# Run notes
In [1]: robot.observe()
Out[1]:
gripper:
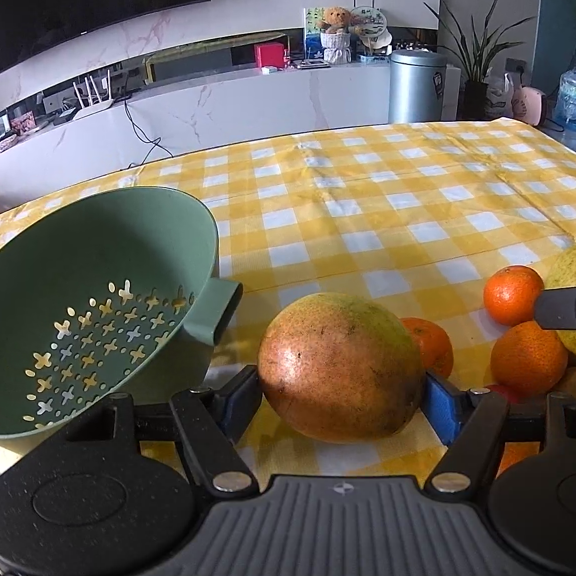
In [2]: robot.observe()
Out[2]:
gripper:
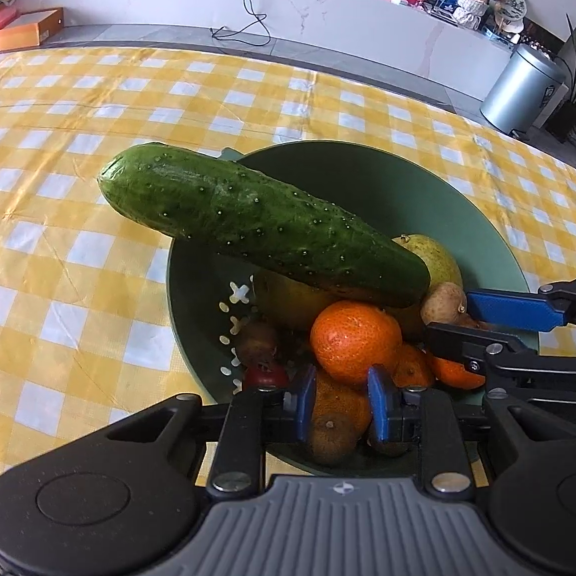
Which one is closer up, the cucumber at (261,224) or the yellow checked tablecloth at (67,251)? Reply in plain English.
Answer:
Of the yellow checked tablecloth at (67,251) and the cucumber at (261,224), the one nearer the lens is the cucumber.
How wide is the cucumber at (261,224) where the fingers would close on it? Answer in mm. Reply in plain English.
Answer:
Side to side, the width of the cucumber at (261,224) is about 36 mm.
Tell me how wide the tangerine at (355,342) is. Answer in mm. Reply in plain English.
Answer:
Side to side, the width of the tangerine at (355,342) is about 46 mm.
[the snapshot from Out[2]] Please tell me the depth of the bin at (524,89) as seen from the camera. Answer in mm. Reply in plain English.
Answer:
The depth at the bin at (524,89) is 1291 mm.
